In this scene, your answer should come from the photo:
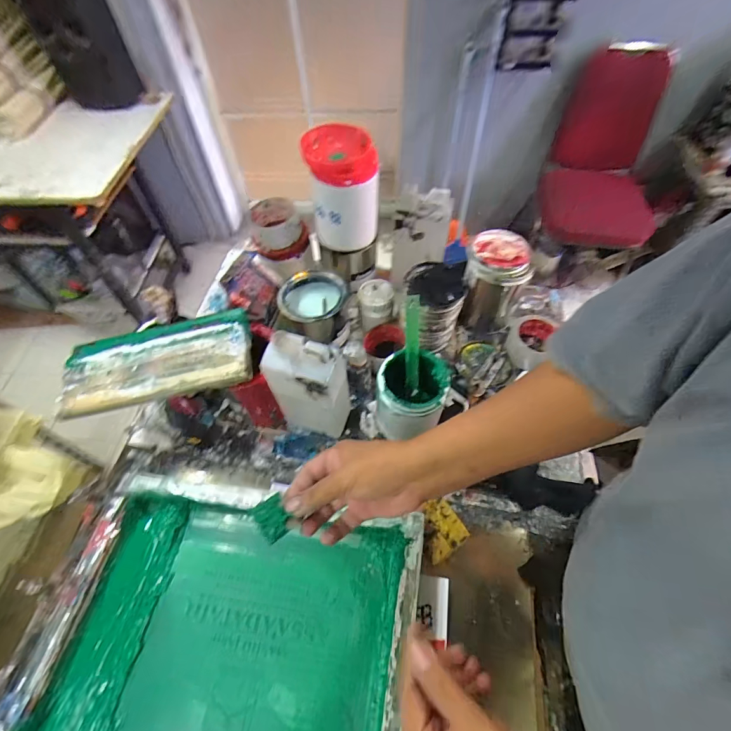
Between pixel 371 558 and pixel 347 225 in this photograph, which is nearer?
pixel 371 558

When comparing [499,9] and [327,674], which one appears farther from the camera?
[499,9]

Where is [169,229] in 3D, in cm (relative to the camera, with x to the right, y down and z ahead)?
(-100.1, -69.6, 197.4)

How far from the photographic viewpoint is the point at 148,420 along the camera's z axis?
0.683m

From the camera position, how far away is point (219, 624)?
0.511 meters

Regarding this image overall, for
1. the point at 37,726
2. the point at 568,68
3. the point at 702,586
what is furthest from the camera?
the point at 568,68

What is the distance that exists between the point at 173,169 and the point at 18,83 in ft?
1.845

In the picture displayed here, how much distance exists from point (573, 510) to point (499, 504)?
0.106m

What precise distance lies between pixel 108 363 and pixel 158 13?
4.944ft

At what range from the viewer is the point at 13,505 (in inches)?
37.43

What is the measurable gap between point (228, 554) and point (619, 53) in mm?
2095

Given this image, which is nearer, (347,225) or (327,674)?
(327,674)

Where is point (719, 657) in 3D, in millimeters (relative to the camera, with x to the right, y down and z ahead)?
(181, 149, 197)

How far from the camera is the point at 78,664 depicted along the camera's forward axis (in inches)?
19.50

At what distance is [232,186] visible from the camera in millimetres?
2134

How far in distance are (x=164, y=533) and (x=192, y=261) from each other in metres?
1.770

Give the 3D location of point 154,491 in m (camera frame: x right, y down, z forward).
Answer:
(-0.315, 0.188, 0.577)

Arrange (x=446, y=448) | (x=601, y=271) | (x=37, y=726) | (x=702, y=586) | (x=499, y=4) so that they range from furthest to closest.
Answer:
(x=601, y=271) > (x=499, y=4) > (x=37, y=726) > (x=446, y=448) > (x=702, y=586)

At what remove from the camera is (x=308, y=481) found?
0.385 m

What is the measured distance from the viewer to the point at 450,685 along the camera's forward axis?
279mm

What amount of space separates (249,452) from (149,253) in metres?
1.649

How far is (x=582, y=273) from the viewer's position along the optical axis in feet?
6.630

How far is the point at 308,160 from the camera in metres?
0.549
